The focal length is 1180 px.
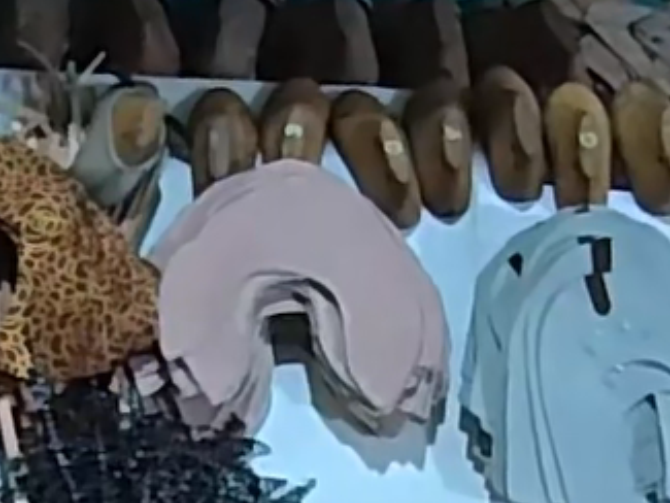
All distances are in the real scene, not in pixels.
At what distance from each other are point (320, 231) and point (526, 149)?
192 mm

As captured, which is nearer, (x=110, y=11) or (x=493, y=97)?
(x=493, y=97)

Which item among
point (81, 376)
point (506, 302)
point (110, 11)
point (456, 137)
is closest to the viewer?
point (81, 376)

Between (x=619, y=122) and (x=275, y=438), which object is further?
(x=619, y=122)

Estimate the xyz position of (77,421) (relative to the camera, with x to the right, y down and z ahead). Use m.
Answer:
(-0.156, 0.102, 0.715)

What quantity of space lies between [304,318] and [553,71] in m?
0.413

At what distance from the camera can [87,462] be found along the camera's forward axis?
2.272 ft

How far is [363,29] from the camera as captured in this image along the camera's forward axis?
110.1cm

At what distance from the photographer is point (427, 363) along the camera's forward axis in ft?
2.430

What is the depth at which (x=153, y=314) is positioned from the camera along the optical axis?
28.72 inches

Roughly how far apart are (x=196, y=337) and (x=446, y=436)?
0.569ft

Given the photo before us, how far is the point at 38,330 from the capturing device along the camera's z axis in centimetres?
71.2

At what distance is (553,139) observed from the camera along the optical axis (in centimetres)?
90.9

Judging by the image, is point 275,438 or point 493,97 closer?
point 275,438

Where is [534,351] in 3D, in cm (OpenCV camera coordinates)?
(12.7, 6.3, 75.6)

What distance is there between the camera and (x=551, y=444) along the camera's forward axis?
0.734m

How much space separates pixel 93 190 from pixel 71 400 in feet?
0.483

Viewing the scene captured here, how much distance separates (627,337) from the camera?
774 mm

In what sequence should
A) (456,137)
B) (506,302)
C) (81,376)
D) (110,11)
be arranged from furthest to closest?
1. (110,11)
2. (456,137)
3. (506,302)
4. (81,376)

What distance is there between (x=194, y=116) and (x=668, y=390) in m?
0.415

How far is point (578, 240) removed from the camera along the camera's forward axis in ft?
2.600

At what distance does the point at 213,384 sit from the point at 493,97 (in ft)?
1.139

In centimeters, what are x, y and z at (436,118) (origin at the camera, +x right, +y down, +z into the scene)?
(7.7, -10.2, 89.7)
